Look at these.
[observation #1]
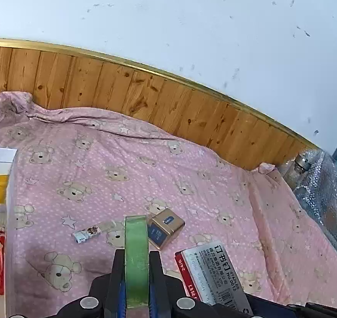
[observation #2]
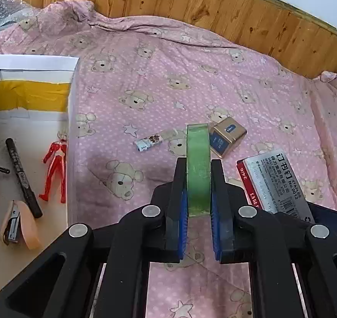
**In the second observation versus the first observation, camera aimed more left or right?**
Left

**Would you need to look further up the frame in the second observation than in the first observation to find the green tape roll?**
Yes

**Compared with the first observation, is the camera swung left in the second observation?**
Yes

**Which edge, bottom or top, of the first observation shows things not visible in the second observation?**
Top

